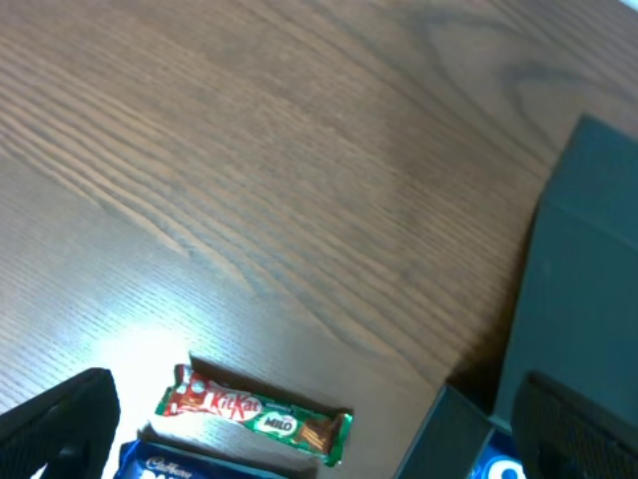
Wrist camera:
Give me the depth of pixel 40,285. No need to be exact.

It's roughly 13in from the lens.

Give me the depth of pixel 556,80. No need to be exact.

It's roughly 14in from the lens.

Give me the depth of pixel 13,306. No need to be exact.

It's roughly 13in from the lens.

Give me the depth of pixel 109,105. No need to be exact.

It's roughly 13in from the lens.

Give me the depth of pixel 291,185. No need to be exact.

It's roughly 13in from the lens.

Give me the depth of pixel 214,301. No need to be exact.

It's roughly 13in from the lens.

